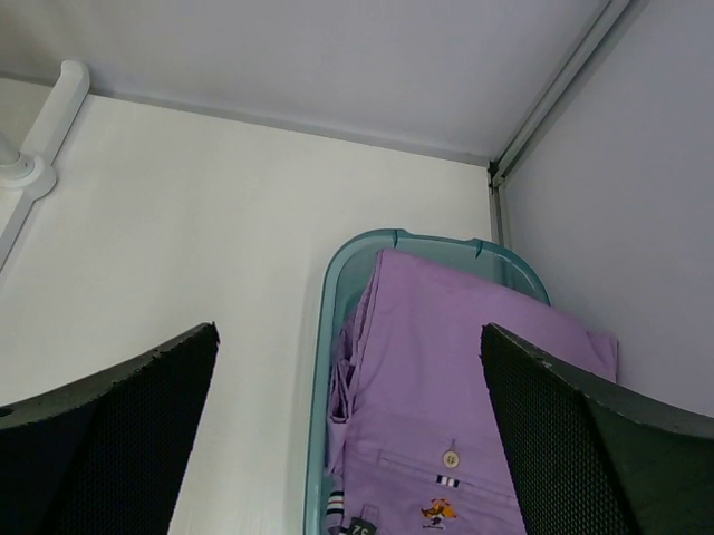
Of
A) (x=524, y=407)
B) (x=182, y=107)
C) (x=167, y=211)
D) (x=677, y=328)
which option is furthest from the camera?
(x=182, y=107)

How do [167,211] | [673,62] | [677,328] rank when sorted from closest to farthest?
[677,328] → [673,62] → [167,211]

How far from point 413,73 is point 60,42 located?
0.463 metres

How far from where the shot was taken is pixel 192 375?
5.02 inches

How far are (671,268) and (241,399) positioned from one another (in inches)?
16.73

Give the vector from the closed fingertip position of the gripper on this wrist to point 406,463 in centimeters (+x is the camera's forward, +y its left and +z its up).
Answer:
(26.9, -5.1, -16.4)

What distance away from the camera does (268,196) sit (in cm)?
57.8

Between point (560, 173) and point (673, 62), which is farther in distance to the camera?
point (560, 173)

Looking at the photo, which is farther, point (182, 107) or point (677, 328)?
point (182, 107)

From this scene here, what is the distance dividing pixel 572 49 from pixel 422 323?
38.2 cm

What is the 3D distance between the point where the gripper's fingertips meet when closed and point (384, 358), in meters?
0.312

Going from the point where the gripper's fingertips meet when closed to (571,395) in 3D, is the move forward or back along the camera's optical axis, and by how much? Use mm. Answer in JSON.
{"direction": "back", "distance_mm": 62}

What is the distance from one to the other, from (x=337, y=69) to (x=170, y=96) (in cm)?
25.1

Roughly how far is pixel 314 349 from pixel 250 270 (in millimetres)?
124

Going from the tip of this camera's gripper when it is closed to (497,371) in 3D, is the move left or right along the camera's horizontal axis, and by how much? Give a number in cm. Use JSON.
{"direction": "right", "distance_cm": 4.6}

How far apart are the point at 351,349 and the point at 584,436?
39.2cm

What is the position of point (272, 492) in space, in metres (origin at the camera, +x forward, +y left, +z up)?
(0.428, 0.083, -0.218)

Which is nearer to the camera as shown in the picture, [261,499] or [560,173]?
[261,499]

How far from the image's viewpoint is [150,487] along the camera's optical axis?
102 millimetres

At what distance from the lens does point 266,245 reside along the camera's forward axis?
546 mm

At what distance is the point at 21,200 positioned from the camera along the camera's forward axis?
0.497 m

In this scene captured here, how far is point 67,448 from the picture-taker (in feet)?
0.241

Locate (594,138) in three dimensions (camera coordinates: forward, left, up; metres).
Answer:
(0.498, -0.272, 0.152)

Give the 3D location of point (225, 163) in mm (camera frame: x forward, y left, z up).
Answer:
(591, 178, 146)

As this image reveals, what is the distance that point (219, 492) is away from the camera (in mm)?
419

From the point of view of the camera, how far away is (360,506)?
1.246 feet

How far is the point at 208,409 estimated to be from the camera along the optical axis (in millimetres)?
451
